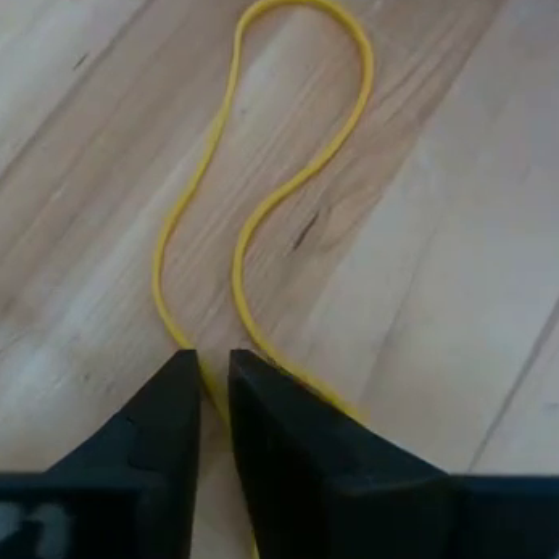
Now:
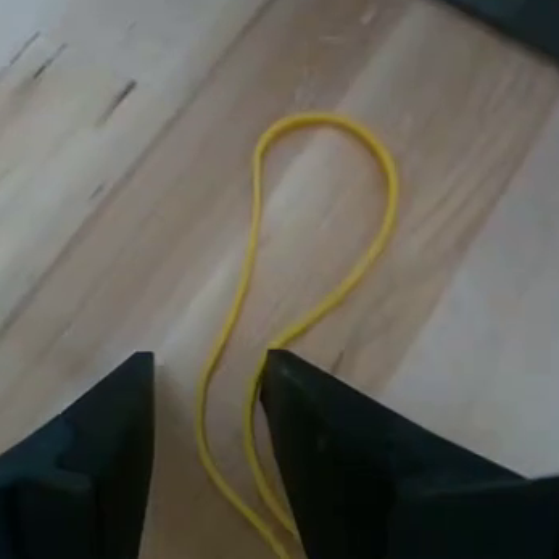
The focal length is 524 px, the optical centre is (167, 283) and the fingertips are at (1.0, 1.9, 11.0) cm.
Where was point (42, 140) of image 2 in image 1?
[22, 12]
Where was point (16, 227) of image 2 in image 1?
out of view
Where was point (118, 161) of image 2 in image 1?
[104, 30]
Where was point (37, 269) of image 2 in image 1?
[23, 137]
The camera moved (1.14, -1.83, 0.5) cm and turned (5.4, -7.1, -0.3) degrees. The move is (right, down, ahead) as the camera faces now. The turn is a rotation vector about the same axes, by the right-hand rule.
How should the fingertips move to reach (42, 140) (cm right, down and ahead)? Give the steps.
Match in image 1: (22, 12)
Lens distortion: small
With the camera's turn undone = (22, 12) rotated by (-5.4, 7.1, 0.3) degrees = (96, 77)
Parallax in y = 77 - 140 = -63 px
Pixels from centre = 77 - 283 = -206 px
Depth = (focal length × move down - pixels from centre × move ahead) / parallax = (524 × (-1.83) - (-206) × 0.5) / (-63) = (-958.92 - (-103)) / (-63) = -855.92 / (-63) = 13.6 cm
Right of the camera = (x - centre x) × depth / focal length = (42 - 167) × 13.6 / 524 = -3.2 cm
Down from the camera = (y - centre y) × depth / focal length = (140 - 283) × 13.6 / 524 = -3.7 cm
Offset = (right, down, depth) - fingertips = (-3.2, -3.7, 13.6) - (1.0, 1.9, 11.0) = (-4.2, -5.6, 2.6) cm
If I closed now, would that point be between the fingertips? no
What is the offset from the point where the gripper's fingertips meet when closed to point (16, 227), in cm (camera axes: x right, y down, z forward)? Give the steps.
Match in image 1: out of view, so can't triangulate
Depth ≈ 12.0 cm
Right of the camera = (x - centre x) × depth / focal length = (16 - 167) × 12.0 / 524 = -3.5 cm
Down from the camera = (y - centre y) × depth / focal length = (227 - 283) × 12.0 / 524 = -1.3 cm
Offset = (right, down, depth) - fingertips = (-3.5, -1.3, 12.0) - (1.0, 1.9, 11.0) = (-4.5, -3.2, 1.0) cm
If I closed now, would that point be between the fingertips? no
